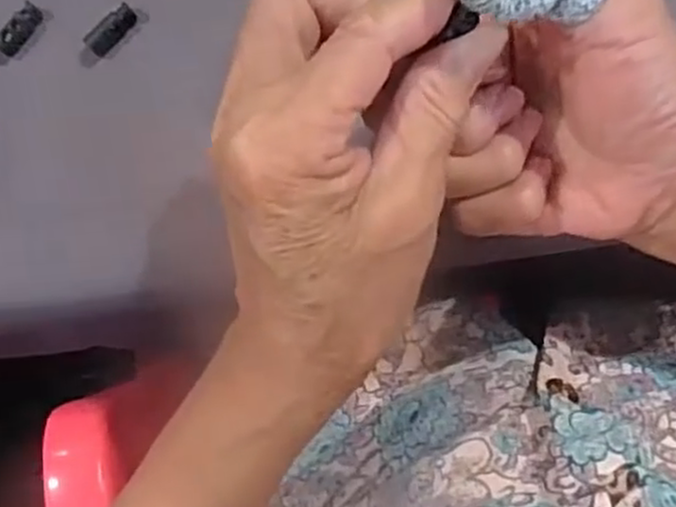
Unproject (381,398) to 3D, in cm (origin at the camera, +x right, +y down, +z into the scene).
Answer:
(2.0, 6.8, 34.8)

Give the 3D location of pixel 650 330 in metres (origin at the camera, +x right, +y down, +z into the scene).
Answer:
(0.135, 0.034, 0.336)

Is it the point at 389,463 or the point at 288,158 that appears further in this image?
the point at 389,463

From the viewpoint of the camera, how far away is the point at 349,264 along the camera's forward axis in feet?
0.68

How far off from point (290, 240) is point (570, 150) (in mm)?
104

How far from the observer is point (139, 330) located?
15.89 inches

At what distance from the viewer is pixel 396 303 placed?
217 mm

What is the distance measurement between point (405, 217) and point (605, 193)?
0.08 m

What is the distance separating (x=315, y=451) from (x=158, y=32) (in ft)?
0.65

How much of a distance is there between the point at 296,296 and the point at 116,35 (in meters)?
0.17

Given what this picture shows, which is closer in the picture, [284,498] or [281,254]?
[281,254]

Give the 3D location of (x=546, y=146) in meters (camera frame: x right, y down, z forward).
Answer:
(0.068, -0.035, 0.255)

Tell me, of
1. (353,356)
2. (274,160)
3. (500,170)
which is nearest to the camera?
(274,160)

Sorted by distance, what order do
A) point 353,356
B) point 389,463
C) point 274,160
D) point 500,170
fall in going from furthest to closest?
point 389,463 > point 500,170 > point 353,356 > point 274,160

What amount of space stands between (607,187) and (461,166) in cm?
4.8

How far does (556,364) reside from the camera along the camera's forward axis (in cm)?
30.5

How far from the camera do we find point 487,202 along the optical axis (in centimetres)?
24.4

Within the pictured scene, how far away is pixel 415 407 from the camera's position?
31.6 cm

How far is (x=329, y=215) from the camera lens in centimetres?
20.1

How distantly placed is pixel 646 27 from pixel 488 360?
15.5 cm

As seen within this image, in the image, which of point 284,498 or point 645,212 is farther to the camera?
point 284,498

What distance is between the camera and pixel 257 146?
0.19 metres

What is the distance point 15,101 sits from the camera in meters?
0.32
